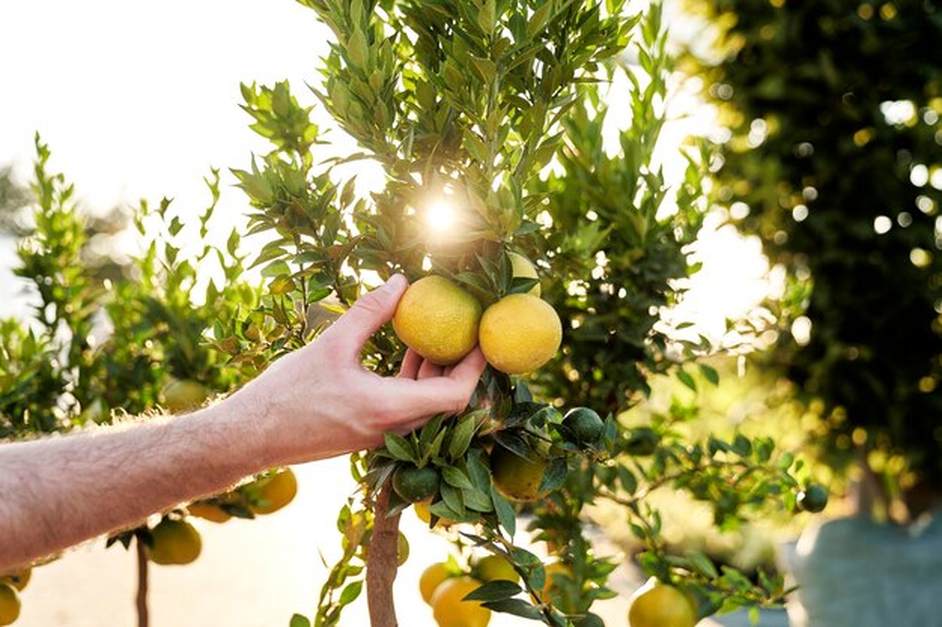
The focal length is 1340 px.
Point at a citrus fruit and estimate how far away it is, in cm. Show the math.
Position in the image: (438, 319)
Opposite edges: (407, 289), (468, 352)
Span in pixels = sqrt((468 - 407)**2 + (352 - 289)**2) = 88 px
Actual span ~ 6.2 cm
Depth = focal length * actual span / span in pixels = 1340 * 6.2 / 88 = 94.4 cm
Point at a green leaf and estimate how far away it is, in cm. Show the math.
Position in the image: (494, 591)
Opposite edges: (462, 599), (519, 587)
Span in pixels = sqrt((519 - 462)**2 + (599 - 587)**2) = 58 px
Actual span ~ 4.2 cm
Depth = focal length * actual span / span in pixels = 1340 * 4.2 / 58 = 97.0 cm
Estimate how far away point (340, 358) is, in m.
0.938
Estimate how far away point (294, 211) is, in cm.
98.4
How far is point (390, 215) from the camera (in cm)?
96.8
